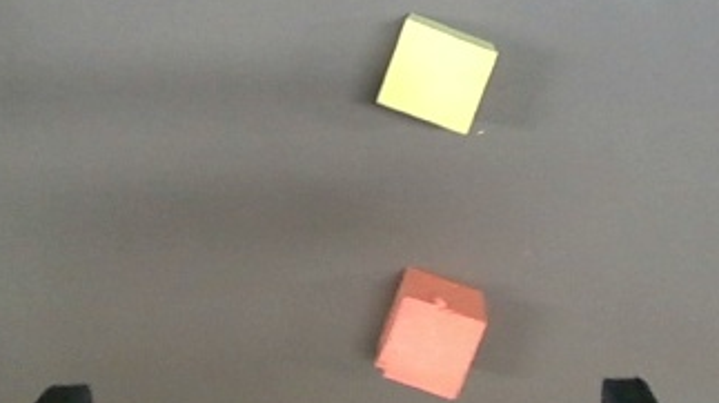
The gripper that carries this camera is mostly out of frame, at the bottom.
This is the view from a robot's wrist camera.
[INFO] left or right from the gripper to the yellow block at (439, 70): right
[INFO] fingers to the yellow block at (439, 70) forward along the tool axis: 16in
